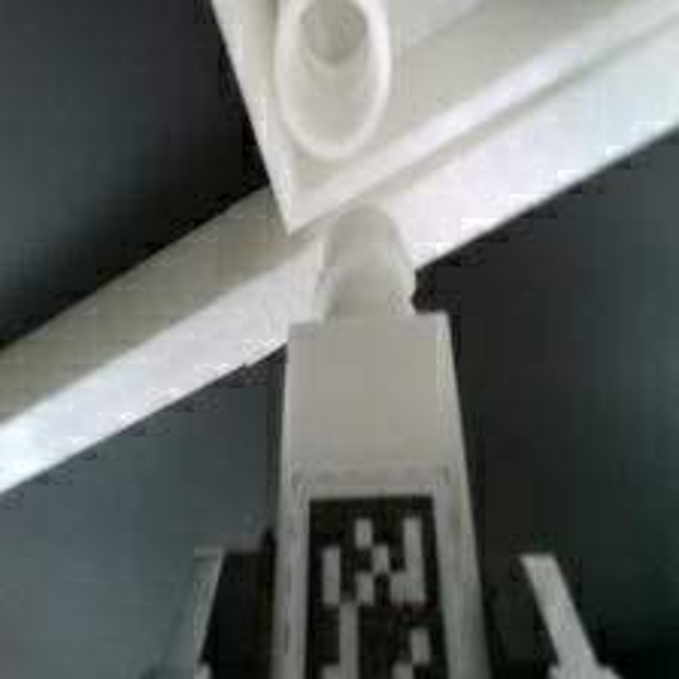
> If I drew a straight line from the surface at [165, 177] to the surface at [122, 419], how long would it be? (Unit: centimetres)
Around 5.9 cm, point to point.
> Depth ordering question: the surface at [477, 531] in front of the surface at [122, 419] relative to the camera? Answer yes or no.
No
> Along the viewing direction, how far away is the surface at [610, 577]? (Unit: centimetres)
The surface at [610, 577] sits about 32.6 cm away.
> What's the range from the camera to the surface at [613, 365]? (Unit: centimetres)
The surface at [613, 365] sits about 23.7 cm away.
